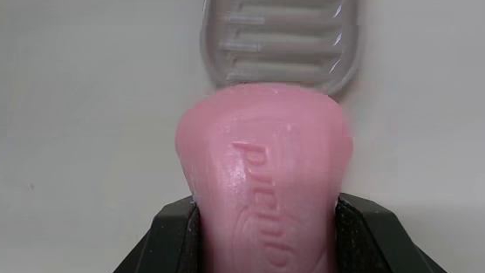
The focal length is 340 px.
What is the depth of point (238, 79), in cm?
11.3
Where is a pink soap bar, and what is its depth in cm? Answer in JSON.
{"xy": [263, 150], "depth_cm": 8.1}
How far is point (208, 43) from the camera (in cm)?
11.8
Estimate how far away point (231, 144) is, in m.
0.082
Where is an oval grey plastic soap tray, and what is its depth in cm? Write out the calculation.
Location: (279, 25)
Endpoints: (202, 31), (358, 31)
Apparent span = 358 − 202 = 156 px
Actual span ≈ 5.5 cm
Depth = focal length × actual span ÷ apparent span = 340 × 5.5 ÷ 156 = 12.0 cm
